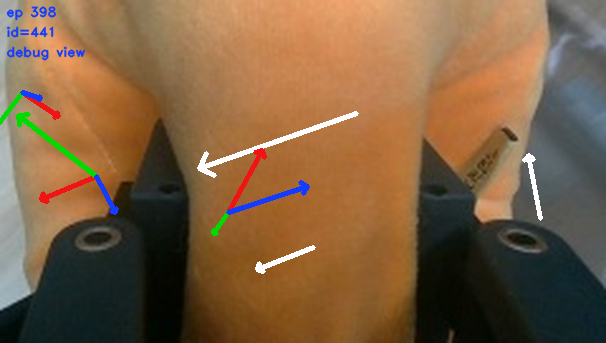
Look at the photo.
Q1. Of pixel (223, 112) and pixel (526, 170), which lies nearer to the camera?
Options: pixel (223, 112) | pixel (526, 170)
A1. pixel (223, 112)

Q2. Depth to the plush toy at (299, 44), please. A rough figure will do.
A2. 3 inches

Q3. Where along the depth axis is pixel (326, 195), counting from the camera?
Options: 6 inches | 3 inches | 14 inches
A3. 3 inches

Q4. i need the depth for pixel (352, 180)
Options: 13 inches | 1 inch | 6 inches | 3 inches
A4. 3 inches

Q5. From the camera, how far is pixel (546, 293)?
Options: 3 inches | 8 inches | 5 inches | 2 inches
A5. 3 inches

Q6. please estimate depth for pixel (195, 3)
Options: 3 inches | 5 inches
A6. 3 inches

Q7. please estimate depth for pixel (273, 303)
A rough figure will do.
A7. 3 inches

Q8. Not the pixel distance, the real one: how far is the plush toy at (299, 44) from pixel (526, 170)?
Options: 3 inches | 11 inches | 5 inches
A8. 11 inches

